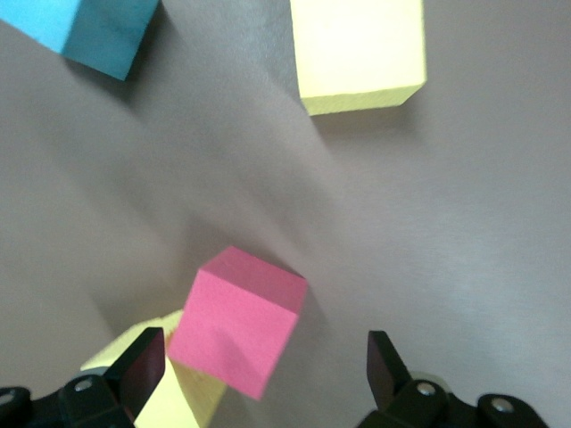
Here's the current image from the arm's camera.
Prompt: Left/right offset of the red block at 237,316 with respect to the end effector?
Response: About 1.8 centimetres to the left, I think.

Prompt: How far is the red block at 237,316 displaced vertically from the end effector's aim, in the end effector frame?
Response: 0.5 centimetres up relative to the gripper axis.

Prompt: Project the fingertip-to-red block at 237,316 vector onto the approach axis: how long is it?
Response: Still 2.6 centimetres.

